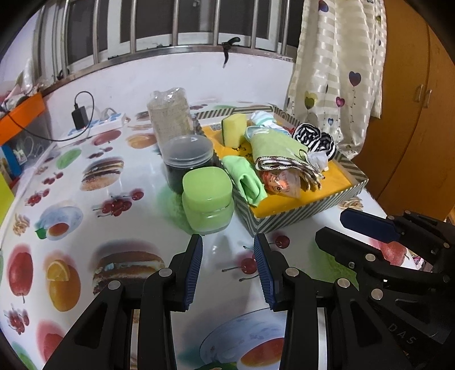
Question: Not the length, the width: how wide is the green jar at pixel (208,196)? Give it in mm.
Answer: around 50 millimetres

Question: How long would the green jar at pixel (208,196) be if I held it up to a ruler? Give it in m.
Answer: around 0.073 metres

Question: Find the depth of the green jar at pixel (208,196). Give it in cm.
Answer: around 16.1 centimetres

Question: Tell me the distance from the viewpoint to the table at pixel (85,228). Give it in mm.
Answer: around 184 millimetres

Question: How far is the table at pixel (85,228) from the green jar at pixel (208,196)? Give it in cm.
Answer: around 18.8 centimetres

